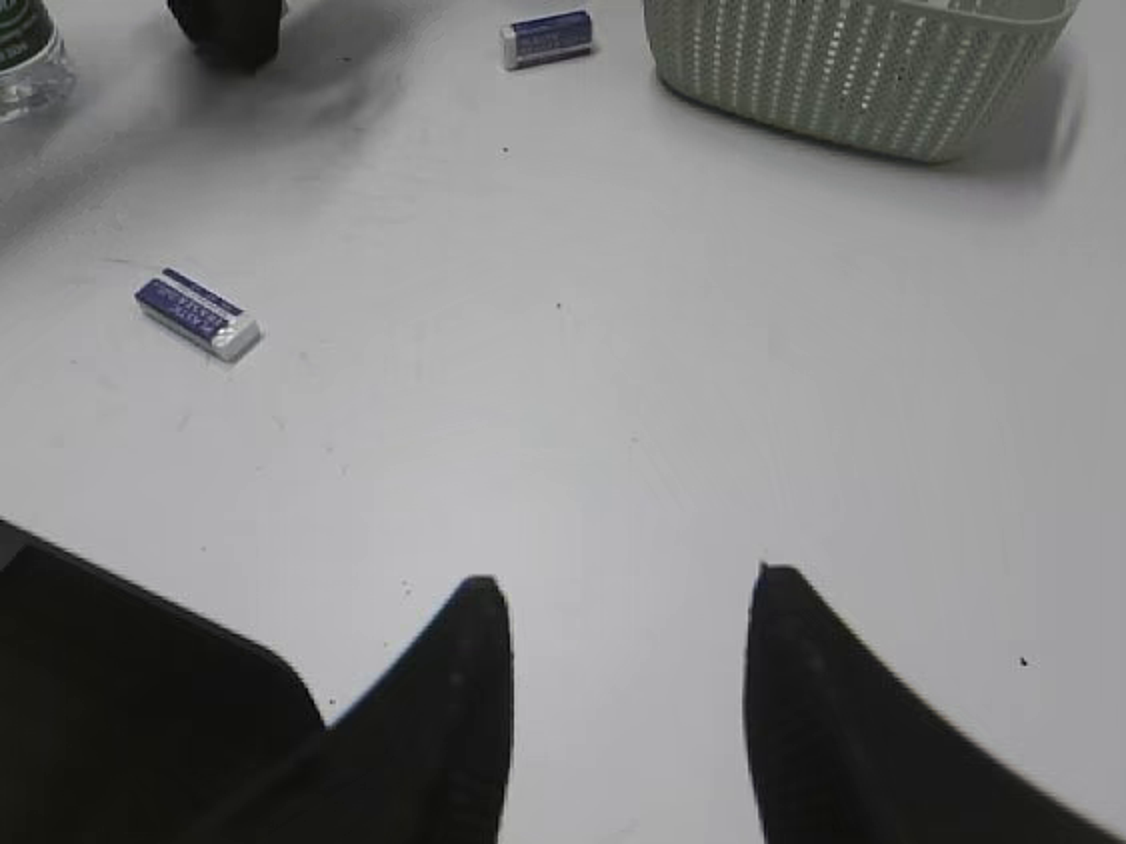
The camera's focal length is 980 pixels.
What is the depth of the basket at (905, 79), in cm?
47.6
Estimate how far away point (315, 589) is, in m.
0.36
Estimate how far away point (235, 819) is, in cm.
7.1
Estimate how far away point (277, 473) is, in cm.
38.2
